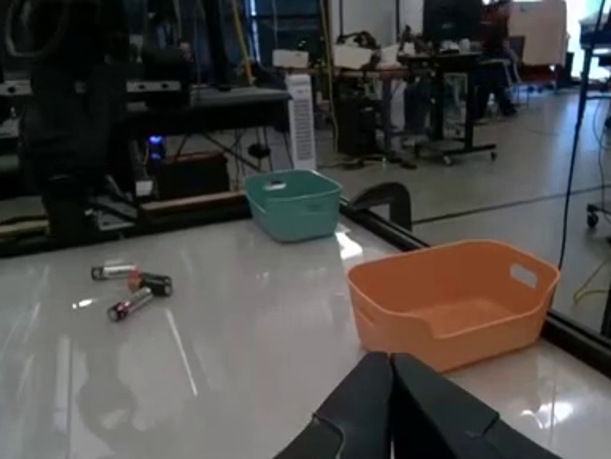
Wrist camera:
### How far off is the small battery at (133, 304) from the hand's fingertips?
approx. 44.5 cm

